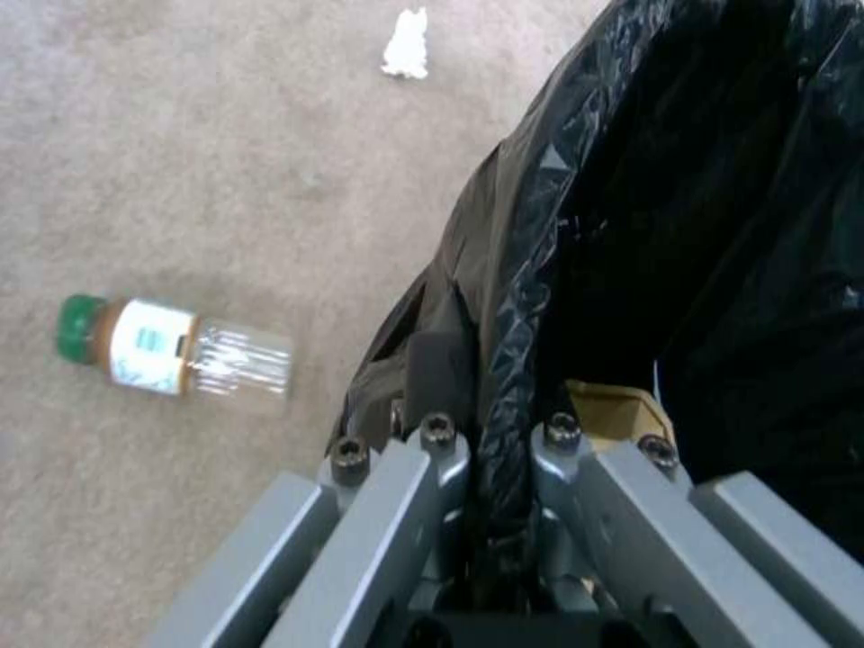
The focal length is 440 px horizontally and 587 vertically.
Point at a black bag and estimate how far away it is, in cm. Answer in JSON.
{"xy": [685, 180], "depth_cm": 17.3}
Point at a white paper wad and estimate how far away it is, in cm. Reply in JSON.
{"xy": [407, 44], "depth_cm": 54.3}
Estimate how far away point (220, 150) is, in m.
0.443
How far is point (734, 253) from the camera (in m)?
0.189
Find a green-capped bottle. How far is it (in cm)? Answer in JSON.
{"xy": [172, 346], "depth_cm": 32.5}
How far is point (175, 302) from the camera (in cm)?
38.2
